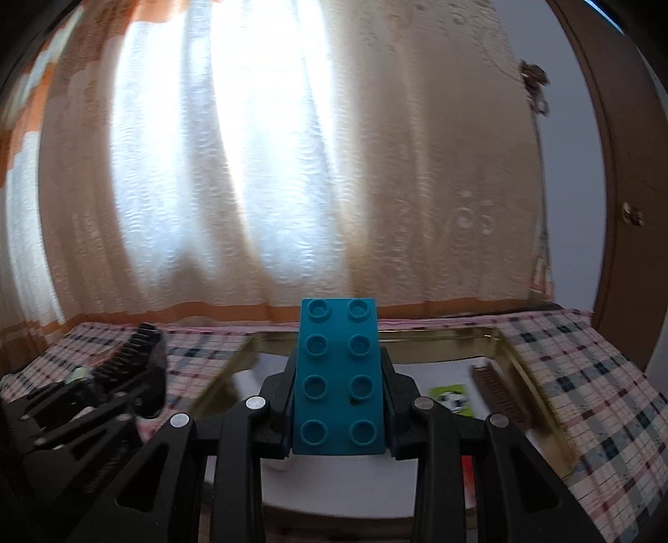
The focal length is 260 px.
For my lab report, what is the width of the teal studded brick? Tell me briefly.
Probably around 32 millimetres.
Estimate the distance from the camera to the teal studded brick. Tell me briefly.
Roughly 88 millimetres from the viewpoint.
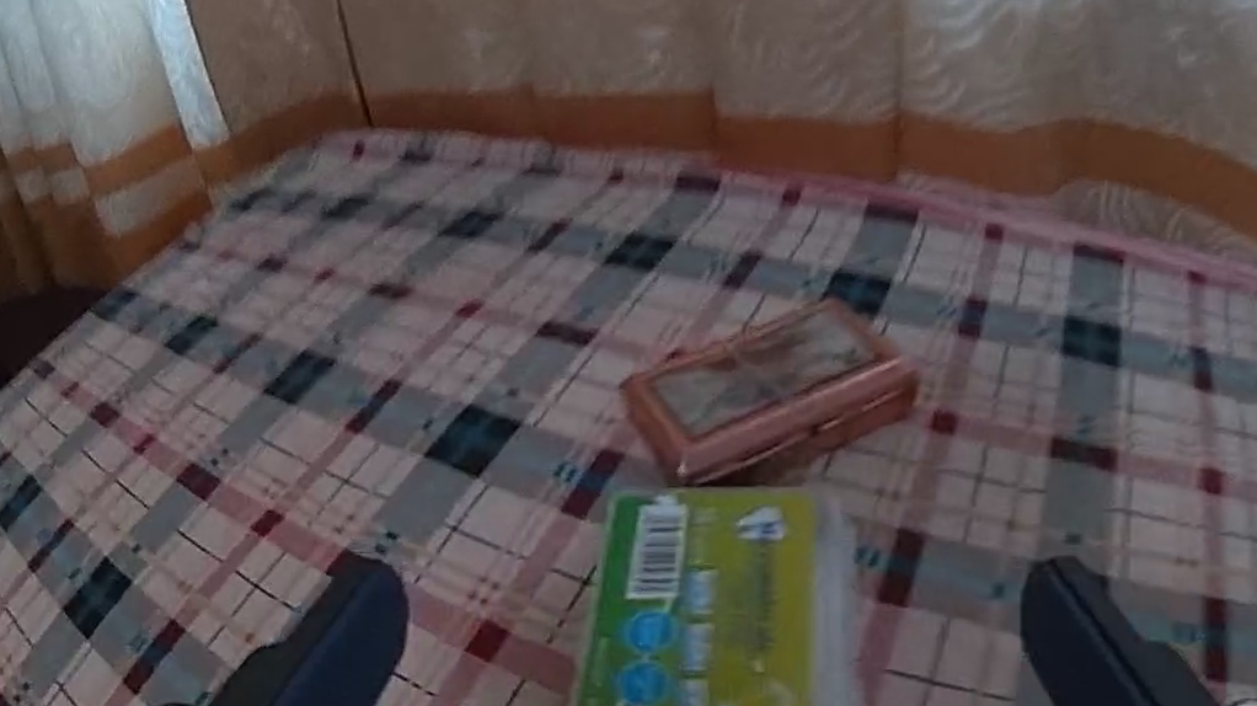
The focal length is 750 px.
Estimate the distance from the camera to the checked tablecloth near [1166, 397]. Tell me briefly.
Roughly 209 millimetres from the viewpoint.
